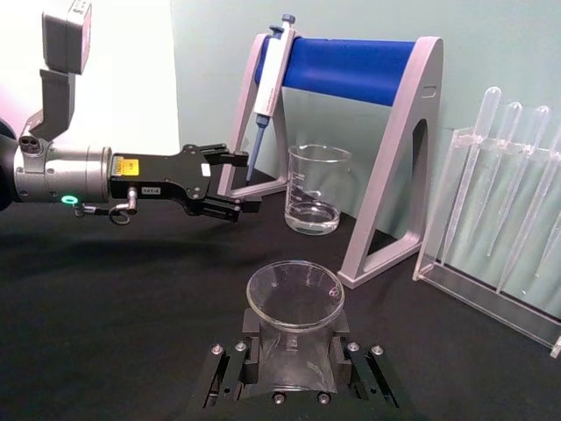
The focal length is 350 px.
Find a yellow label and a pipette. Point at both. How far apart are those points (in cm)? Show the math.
Yellow label: at (125, 167), depth ≈ 33.7 cm
Pipette: at (492, 98), depth ≈ 33.5 cm
Gap in the image plane ≈ 36.5 cm
Depth gap = 33.7 - 33.5 = 0.2 cm
Distance = √(gap in the image plane² + depth gap²) = √(36.5² + 0.2²) = 36.5 cm
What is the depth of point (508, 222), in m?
0.400
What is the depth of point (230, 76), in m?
0.774
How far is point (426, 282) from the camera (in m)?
0.423
